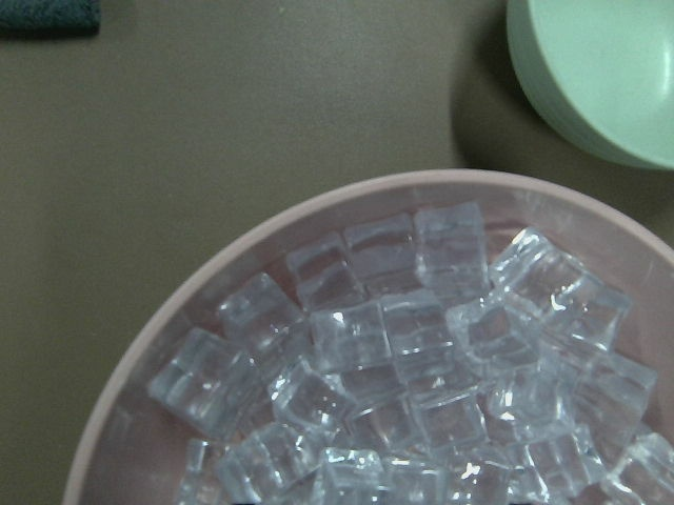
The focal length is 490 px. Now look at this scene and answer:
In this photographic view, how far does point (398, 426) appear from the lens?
174mm

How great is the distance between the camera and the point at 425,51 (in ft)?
0.757

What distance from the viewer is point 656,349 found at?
0.537 feet

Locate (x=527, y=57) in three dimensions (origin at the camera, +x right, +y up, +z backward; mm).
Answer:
(72, 74, -185)

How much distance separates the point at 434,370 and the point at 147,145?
0.501 ft

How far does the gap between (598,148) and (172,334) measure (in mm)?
171

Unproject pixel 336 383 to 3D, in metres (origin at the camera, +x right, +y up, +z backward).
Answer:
(-0.001, -0.046, -0.169)

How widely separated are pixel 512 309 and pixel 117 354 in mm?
163

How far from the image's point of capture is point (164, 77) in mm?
215

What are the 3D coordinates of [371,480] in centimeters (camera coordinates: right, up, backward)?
(1.2, -8.1, -17.1)

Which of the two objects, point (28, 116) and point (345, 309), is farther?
point (28, 116)

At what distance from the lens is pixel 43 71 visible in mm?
207

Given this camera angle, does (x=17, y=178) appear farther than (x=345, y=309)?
Yes

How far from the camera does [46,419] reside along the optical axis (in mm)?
207

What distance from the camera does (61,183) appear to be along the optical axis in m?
0.208

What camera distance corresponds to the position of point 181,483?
0.171 meters

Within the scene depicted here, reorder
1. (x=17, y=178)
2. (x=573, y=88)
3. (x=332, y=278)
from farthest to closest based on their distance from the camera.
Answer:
(x=573, y=88)
(x=17, y=178)
(x=332, y=278)

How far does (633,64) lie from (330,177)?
0.161m

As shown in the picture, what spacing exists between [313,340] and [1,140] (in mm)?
159

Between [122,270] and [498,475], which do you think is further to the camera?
[122,270]

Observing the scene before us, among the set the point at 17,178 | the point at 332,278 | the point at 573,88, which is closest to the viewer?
the point at 332,278

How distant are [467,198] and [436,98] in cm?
10.3

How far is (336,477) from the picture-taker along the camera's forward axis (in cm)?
17.0
